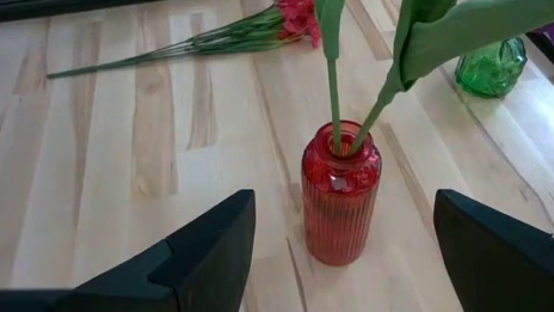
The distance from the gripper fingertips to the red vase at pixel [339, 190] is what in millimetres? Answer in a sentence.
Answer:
The gap from the gripper tips to the red vase at pixel [339, 190] is around 127 mm.
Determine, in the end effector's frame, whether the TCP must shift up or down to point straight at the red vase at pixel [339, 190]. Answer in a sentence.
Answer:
In the tool frame, pointing straight at the red vase at pixel [339, 190] requires the gripper to move down.
